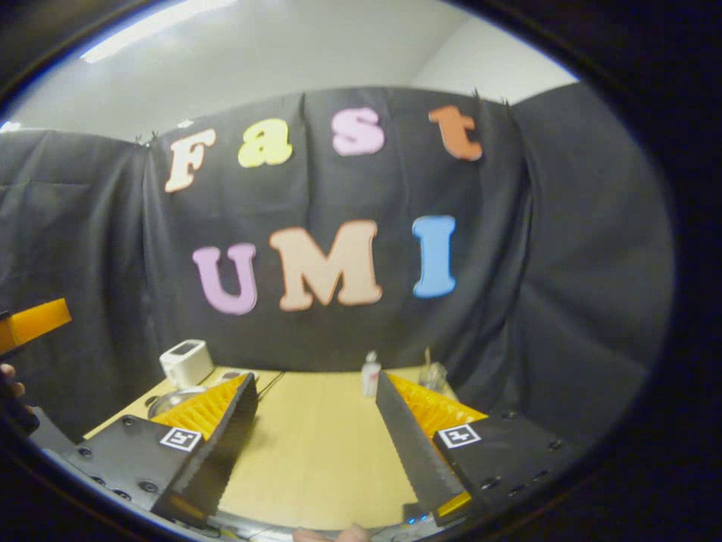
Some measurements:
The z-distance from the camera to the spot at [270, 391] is 0.75 m.
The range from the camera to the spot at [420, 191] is 0.82 m.
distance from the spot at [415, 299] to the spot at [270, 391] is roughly 0.67 m
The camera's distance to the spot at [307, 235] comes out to 0.83 m.
